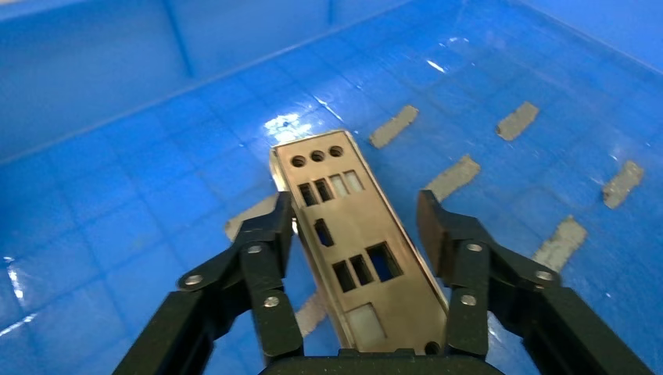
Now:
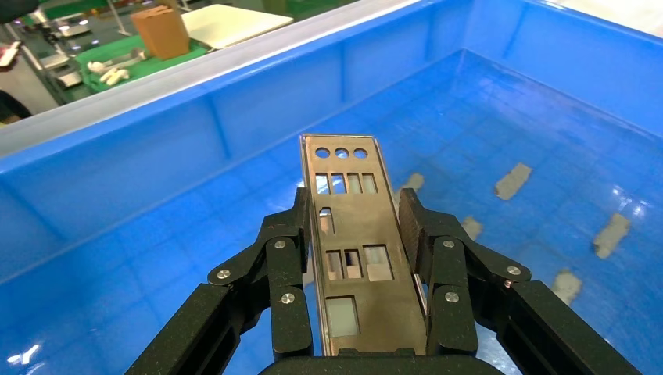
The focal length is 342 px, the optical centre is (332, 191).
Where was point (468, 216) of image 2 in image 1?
[464, 155]
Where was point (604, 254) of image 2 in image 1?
[613, 203]
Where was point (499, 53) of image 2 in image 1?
out of view
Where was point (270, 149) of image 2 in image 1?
[241, 71]
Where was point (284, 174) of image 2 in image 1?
[257, 100]
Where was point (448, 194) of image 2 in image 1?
[444, 130]
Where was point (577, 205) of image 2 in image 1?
[586, 151]
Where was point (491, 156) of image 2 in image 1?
[495, 93]
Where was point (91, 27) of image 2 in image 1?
out of view
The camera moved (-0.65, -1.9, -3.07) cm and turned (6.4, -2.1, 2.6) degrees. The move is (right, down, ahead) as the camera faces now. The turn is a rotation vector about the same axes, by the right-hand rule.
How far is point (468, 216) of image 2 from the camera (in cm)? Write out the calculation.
In image 1: (464, 155)
Lens distortion: small
With the camera's turn undone = (464, 155) rotated by (-6.4, 2.1, -2.6) degrees = (477, 187)
Shift in y = 187 - 216 = -29 px
Pixels from centre = 187 - 191 = -4 px
Depth = (focal length * move down - pixels from centre * move ahead) / shift = (342 * (-1.9) - (-4) * (-3.07)) / (-29) = (-649.8 - 12.28) / (-29) = -662.08 / (-29) = 22.8 cm
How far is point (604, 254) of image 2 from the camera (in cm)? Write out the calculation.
In image 1: (613, 203)
Lens distortion: small
With the camera's turn undone = (613, 203) rotated by (-6.4, 2.1, -2.6) degrees = (638, 229)
Shift in x = 638 - 604 = 34 px
Pixels from centre = 638 - 332 = 306 px
Depth = (focal length * move right - pixels from centre * move ahead) / shift = (342 * (-0.65) - 306 * (-3.07)) / 34 = (-222.3 - (-939.42)) / 34 = 717.12 / 34 = 21.1 cm
